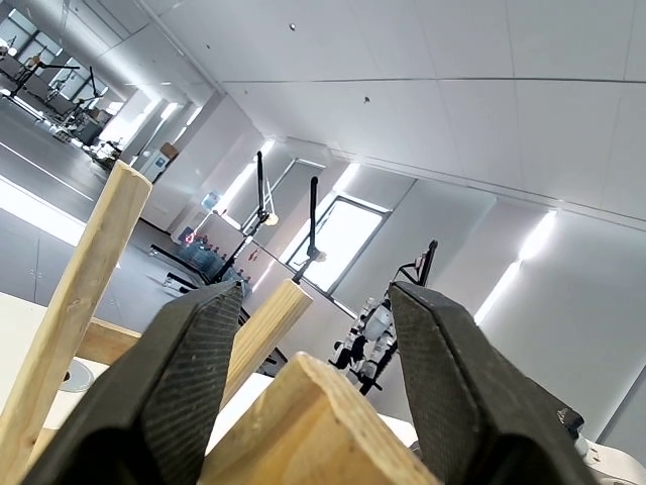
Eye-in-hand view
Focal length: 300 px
The camera sees point x=429, y=62 at a depth of 2.12 m.
Point x=172, y=309 and point x=429, y=62 are 2.61 m apart.
As far as I can tell, point x=613, y=173 is 1.88 m from the camera.
Comparing point x=581, y=40 and point x=517, y=185, the more distant object is point x=517, y=185.
